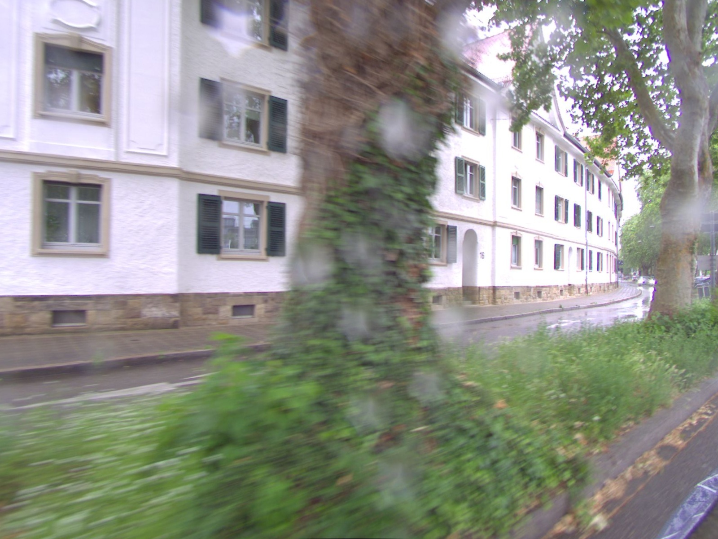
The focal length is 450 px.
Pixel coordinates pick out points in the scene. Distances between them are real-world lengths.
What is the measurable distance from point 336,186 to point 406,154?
0.54 meters

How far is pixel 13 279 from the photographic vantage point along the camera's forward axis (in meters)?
9.66

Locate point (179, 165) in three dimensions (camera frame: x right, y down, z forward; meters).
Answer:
(-4.58, -2.56, 11.28)

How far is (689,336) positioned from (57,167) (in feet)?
41.5

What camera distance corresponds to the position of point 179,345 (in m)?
8.86

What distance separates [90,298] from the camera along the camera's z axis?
400 inches

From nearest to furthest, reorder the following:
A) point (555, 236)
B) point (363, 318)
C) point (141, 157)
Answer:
1. point (141, 157)
2. point (363, 318)
3. point (555, 236)

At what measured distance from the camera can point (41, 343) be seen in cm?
871

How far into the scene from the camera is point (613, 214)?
42639 millimetres

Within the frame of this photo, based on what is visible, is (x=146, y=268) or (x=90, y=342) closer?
(x=90, y=342)

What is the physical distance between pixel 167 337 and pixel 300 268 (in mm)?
7919

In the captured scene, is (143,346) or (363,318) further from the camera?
(363,318)

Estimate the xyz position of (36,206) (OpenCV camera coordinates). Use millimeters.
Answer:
(-7170, -1337, 9799)

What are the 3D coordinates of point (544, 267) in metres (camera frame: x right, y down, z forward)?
(10.62, -0.14, 25.59)

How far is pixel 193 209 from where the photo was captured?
37.9 feet

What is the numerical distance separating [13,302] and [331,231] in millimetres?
9976

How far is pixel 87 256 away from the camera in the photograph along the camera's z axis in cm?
1024

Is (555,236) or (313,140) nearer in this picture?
(313,140)

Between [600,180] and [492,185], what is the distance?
70.8ft

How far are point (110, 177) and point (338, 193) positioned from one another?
31.1 ft

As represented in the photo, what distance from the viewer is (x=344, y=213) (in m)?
2.92

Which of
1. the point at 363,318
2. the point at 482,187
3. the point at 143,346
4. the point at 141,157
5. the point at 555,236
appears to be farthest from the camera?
the point at 555,236

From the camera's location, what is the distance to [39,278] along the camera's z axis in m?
9.85
